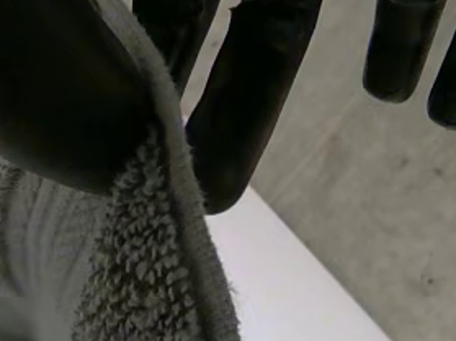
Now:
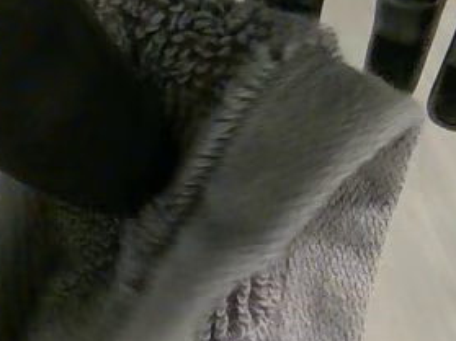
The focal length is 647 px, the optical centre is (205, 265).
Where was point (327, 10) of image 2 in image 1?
out of view
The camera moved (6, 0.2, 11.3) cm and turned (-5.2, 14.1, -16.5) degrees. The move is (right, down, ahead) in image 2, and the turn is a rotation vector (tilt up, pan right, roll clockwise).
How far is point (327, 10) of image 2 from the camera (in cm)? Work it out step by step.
Same point in image 1: out of view, so can't triangulate
Depth ≈ 58.5 cm
